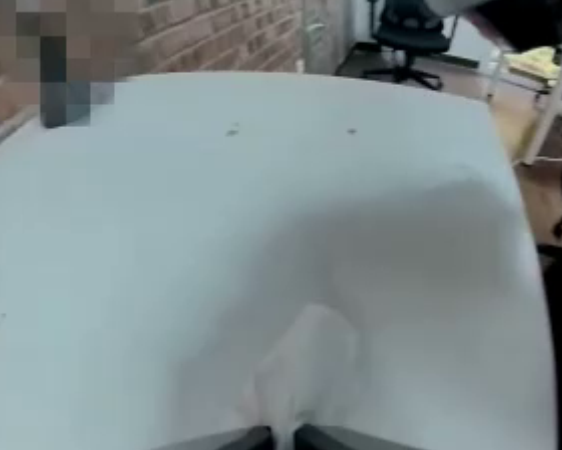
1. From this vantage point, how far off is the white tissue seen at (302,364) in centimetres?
~11.9 cm.
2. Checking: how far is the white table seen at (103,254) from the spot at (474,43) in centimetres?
~357.6 cm.
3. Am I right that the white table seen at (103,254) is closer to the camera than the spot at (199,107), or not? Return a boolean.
True
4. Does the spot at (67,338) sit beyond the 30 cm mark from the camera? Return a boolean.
False
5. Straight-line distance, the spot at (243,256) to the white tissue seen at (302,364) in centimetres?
~6.9 cm.
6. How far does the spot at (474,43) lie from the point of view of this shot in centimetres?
~253.1 cm.
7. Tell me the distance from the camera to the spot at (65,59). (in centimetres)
~32.8 cm.
